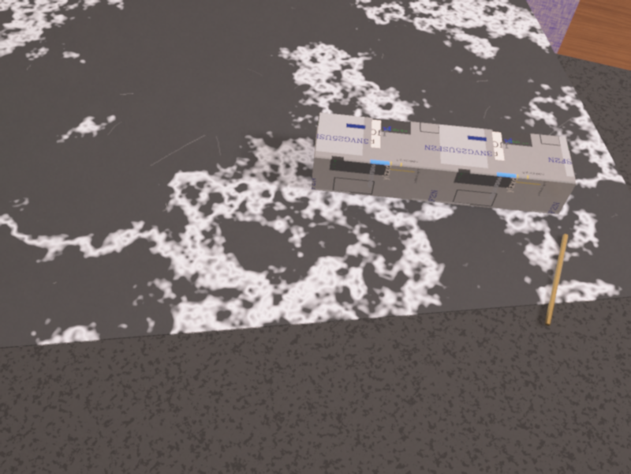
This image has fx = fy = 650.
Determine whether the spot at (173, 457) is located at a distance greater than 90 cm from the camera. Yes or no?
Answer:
No.
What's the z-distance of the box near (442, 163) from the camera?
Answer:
45.2 cm or so.
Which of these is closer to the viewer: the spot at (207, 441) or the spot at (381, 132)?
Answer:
That would be the spot at (207, 441).
